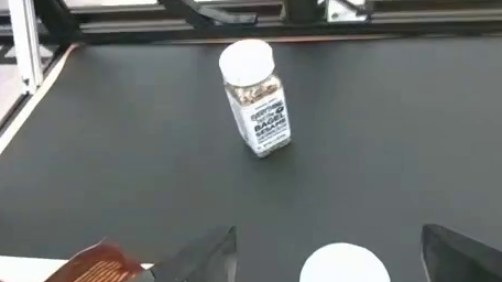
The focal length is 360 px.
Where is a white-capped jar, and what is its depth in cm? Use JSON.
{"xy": [247, 65], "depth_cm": 29.7}
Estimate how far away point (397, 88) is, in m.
0.41
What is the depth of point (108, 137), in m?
0.41
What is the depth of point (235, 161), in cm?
37.5
